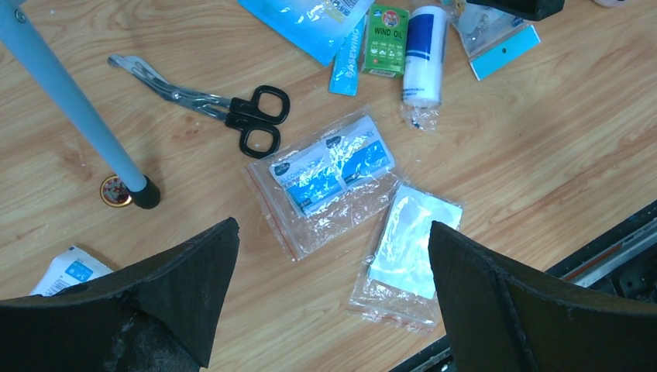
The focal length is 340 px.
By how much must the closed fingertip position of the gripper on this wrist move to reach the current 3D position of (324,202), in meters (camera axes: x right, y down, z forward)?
(-0.007, -0.006, 0.139)

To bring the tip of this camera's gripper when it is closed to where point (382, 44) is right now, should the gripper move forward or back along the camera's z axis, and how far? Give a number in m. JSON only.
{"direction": "forward", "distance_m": 0.084}

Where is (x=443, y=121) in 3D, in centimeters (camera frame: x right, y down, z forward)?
(10.4, -6.4, 31.8)

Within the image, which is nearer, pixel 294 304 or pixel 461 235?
pixel 461 235

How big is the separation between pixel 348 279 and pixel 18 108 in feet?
0.963

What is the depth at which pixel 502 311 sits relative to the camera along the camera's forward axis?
8.5cm

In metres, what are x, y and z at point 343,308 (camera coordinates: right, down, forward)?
(0.008, 0.106, 0.299)

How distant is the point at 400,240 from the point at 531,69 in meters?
0.222

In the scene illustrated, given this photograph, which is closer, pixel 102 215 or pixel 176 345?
pixel 176 345

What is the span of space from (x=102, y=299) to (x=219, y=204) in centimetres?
22.1

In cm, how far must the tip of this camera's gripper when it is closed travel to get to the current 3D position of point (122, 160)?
15.4

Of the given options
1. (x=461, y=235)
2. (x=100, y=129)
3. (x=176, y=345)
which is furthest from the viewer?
(x=100, y=129)

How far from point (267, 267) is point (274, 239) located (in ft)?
0.083

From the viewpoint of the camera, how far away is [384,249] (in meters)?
0.299

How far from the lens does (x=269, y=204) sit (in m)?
0.282

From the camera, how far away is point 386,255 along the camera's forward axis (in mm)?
299

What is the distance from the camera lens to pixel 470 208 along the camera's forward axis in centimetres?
32.3

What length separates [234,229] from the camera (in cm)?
14.3

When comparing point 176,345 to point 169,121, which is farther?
point 169,121

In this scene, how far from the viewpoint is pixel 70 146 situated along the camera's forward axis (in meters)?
0.258

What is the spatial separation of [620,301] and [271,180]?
0.243m

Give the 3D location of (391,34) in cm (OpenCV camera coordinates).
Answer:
(4.0, -10.8, 23.3)

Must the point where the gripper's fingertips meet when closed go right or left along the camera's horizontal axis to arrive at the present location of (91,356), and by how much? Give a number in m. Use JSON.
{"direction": "left", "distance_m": 0.043}

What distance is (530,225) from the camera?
335 mm

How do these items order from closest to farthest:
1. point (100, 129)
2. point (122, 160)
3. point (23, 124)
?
point (100, 129), point (122, 160), point (23, 124)

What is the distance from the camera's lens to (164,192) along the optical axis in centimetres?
27.1
